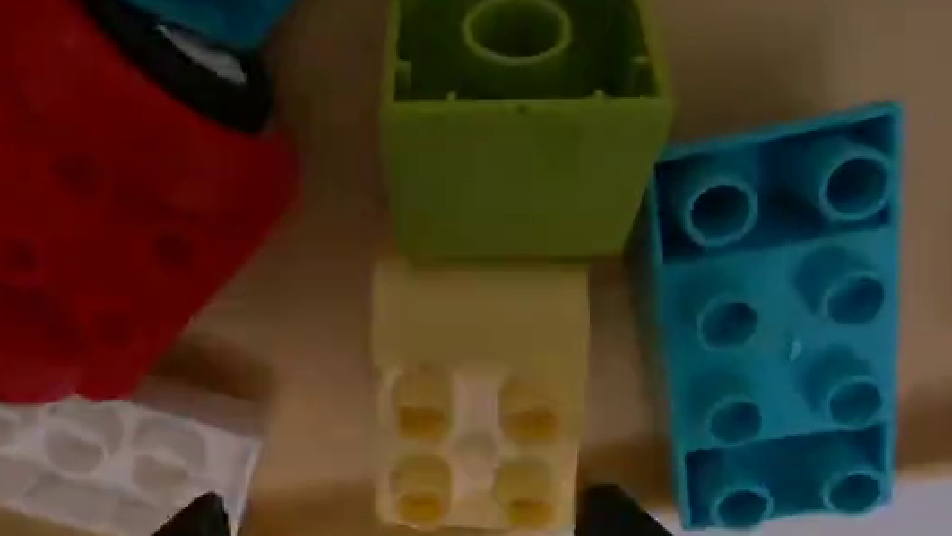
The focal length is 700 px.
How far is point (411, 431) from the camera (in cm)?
10.8
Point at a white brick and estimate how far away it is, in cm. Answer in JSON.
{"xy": [69, 456], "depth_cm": 12.2}
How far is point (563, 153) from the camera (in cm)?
8.1
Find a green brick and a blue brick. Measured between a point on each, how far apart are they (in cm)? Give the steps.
Green brick: pixel (526, 178), depth ≈ 8.5 cm
Blue brick: pixel (786, 314), depth ≈ 9.6 cm
Offset in the image plane ≈ 4.2 cm
Depth offset = 9.6 - 8.5 = 1.1 cm
Total distance = √(offset in the image plane² + depth offset²) = √(4.2² + 1.1²) = 4.3 cm
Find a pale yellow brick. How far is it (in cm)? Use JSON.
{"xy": [481, 447], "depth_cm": 11.0}
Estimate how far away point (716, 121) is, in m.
0.105
